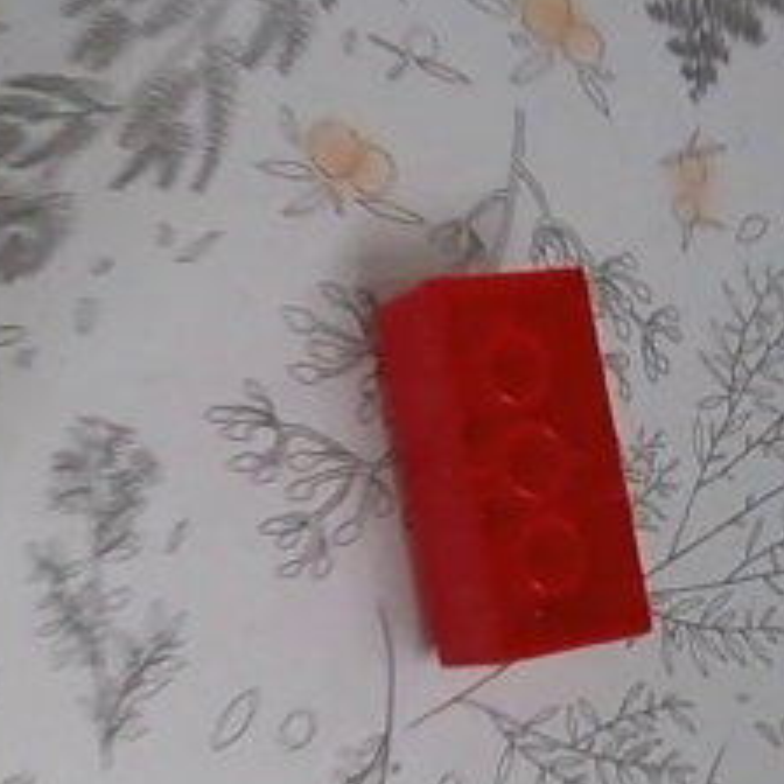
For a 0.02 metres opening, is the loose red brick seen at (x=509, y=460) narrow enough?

no

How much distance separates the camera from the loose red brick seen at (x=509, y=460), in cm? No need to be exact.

23 centimetres

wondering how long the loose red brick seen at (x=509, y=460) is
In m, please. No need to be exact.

0.06 metres

